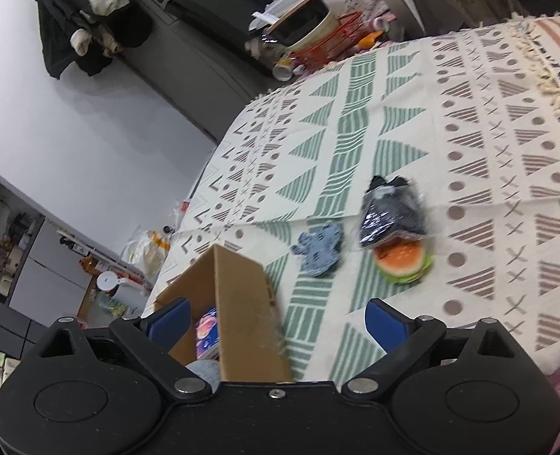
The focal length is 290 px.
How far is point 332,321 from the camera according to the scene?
0.285 metres

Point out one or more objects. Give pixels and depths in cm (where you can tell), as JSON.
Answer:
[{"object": "clear plastic bag", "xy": [392, 213]}, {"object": "burger-shaped soft toy", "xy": [402, 263], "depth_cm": 24.1}]

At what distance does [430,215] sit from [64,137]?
1485 millimetres

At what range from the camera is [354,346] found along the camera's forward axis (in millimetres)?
253

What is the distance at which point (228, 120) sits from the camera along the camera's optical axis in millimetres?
1551

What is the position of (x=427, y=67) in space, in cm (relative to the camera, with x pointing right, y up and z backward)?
(22.9, 24.9, -36.6)

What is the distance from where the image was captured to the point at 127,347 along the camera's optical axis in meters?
0.068

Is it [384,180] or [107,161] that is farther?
[107,161]

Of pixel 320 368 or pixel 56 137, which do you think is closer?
pixel 320 368

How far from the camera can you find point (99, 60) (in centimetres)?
106.1

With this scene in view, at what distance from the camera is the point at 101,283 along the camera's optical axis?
4.235 feet

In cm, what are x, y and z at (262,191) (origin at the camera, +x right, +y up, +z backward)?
(-3.0, 6.2, -50.2)

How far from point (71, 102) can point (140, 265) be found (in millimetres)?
890

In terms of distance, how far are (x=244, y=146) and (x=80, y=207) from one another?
40.12 inches

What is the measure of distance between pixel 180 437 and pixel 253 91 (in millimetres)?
862

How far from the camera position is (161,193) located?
4.879ft

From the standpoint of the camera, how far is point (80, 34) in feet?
2.589

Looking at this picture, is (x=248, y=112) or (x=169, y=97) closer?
(x=248, y=112)
